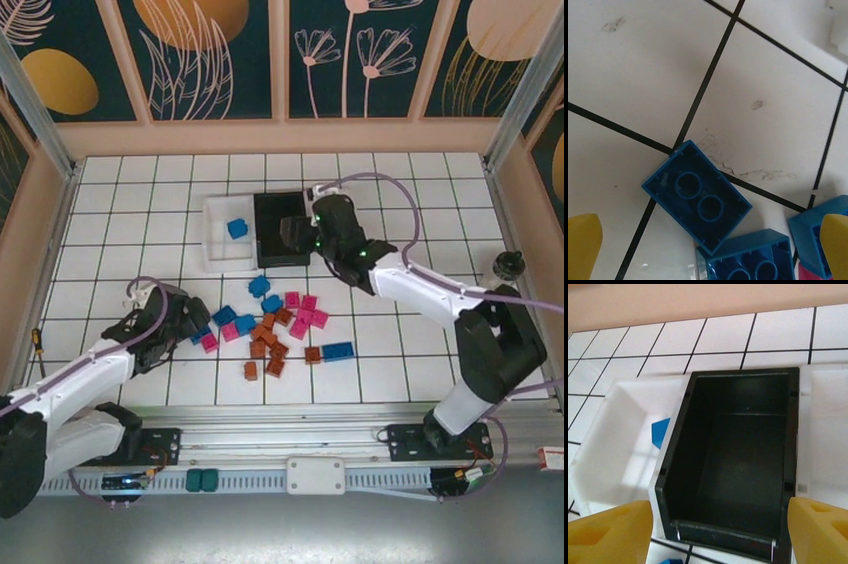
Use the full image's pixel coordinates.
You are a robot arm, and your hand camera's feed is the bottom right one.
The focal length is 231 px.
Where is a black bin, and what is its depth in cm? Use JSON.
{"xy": [731, 459], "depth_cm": 28.4}
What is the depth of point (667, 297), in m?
0.451
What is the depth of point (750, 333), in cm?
39.5
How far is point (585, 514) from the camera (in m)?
0.269
